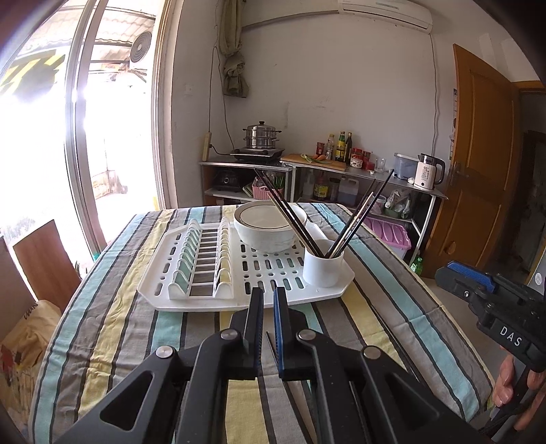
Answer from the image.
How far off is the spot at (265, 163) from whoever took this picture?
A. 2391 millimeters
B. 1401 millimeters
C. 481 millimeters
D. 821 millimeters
B. 1401 millimeters
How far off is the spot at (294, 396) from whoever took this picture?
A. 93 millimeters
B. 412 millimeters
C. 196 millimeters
C. 196 millimeters
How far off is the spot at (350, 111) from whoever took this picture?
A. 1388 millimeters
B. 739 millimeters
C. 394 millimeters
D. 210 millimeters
A. 1388 millimeters
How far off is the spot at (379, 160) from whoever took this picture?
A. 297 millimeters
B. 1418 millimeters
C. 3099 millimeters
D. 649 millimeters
B. 1418 millimeters
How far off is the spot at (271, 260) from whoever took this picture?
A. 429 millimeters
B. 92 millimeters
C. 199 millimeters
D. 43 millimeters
A. 429 millimeters
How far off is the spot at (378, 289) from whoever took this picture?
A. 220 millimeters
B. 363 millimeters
B. 363 millimeters
